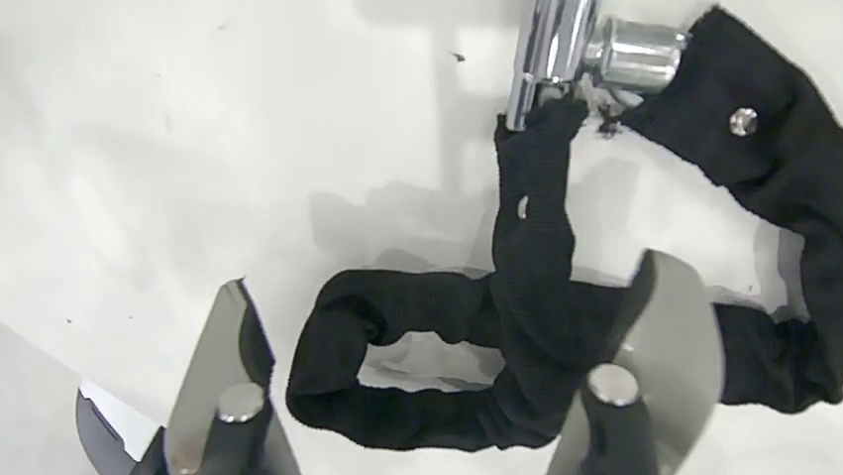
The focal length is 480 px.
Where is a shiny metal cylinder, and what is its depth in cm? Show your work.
Pixel: (629, 55)
Opposite edges: (587, 49), (678, 63)
Size in the image = sqrt((678 - 587)**2 + (63 - 49)**2) = 92 px
Actual size ~ 2.3 cm
Depth = focal length * actual size / size in the image = 480 * 2.3 / 92 = 12.0 cm
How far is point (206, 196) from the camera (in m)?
0.170
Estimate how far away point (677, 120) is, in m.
0.124
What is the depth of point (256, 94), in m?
0.149
